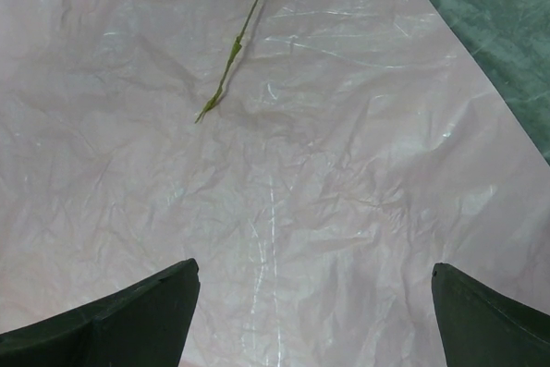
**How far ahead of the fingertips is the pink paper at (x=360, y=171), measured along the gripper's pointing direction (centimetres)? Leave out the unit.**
11.5

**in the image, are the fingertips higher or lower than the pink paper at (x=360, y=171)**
lower

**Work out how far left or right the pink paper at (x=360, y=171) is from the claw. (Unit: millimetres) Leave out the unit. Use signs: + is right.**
+27

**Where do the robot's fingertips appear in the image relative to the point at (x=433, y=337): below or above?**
above

